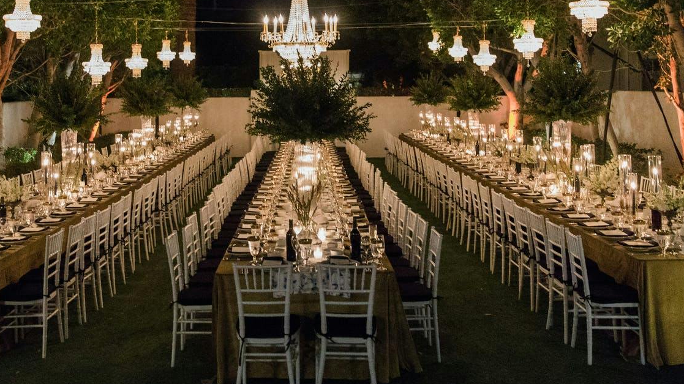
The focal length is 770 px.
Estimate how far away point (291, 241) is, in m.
6.039
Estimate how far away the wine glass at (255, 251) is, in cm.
596.9
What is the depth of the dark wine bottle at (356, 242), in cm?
602.0
